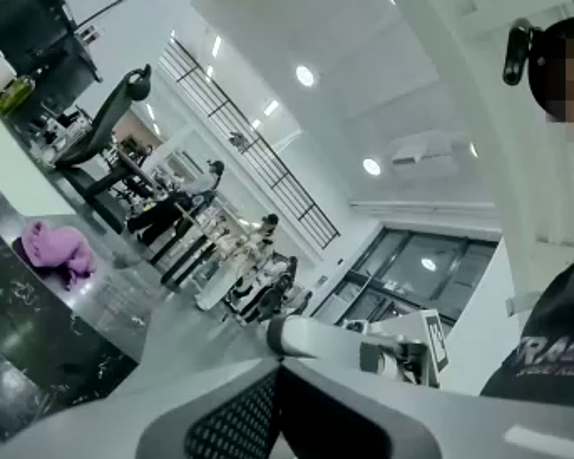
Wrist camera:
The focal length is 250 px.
the surface at (x=379, y=272) → the cloth at (x=56, y=250) length: 20.1 ft
the cloth at (x=56, y=250) depth from viewpoint: 0.9 ft
depth of the surface at (x=49, y=319): 0.8 ft
the surface at (x=323, y=12) z-depth: 12.8 ft
the surface at (x=379, y=272) vs the surface at (x=369, y=27) farther: the surface at (x=379, y=272)
